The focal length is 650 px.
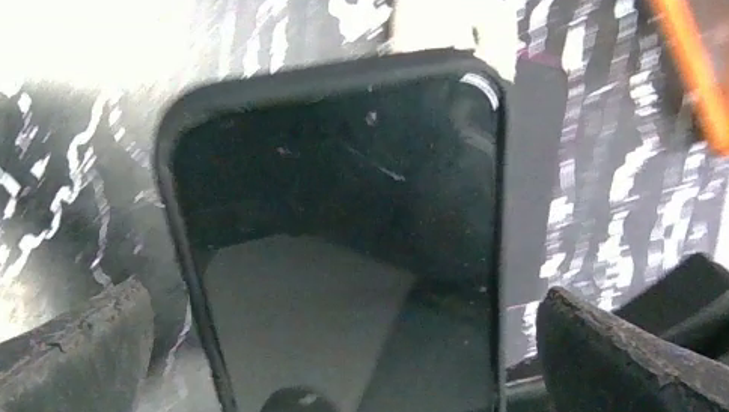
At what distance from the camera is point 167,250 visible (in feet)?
0.781

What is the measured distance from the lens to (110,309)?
124 millimetres

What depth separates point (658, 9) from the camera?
1.472ft

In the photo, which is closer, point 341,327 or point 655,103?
point 341,327

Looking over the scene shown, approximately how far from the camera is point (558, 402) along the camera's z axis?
0.135 metres

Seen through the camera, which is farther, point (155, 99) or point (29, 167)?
point (155, 99)

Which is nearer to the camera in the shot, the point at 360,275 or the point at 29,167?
the point at 360,275

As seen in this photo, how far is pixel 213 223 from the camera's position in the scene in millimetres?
126

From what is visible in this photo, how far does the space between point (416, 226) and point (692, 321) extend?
4.42 inches

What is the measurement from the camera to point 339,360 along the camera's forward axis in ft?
0.502

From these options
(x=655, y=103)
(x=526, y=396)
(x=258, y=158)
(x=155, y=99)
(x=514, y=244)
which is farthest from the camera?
(x=655, y=103)

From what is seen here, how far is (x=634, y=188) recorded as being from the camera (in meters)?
0.504

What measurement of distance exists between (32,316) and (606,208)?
0.392 meters

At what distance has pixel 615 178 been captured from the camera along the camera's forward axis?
477 mm

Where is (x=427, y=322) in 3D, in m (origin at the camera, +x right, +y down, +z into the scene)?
(0.015, 0.028, 0.157)

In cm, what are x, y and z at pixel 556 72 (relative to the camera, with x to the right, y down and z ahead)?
(11.7, -8.1, 39.9)

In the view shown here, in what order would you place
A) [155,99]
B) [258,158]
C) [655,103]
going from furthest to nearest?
1. [655,103]
2. [155,99]
3. [258,158]

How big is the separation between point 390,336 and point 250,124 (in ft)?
0.211

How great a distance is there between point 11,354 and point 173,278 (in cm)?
14.4

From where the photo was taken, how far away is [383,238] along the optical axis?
141 mm

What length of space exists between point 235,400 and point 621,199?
41.0cm

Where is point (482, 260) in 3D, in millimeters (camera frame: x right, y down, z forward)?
(28, 13, 153)

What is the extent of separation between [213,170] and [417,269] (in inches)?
2.08
